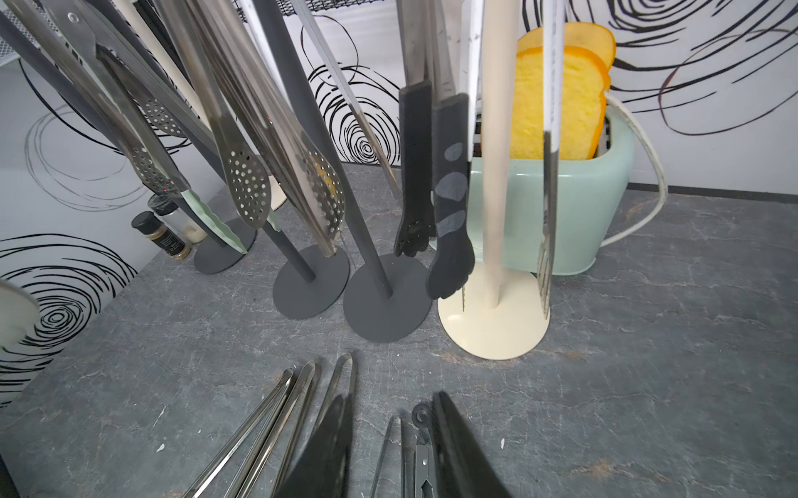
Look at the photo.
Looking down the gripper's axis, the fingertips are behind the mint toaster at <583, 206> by 206 mm.
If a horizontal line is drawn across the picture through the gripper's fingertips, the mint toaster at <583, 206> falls above it.
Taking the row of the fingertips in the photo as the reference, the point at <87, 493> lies below it.
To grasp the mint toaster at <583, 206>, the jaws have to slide right.
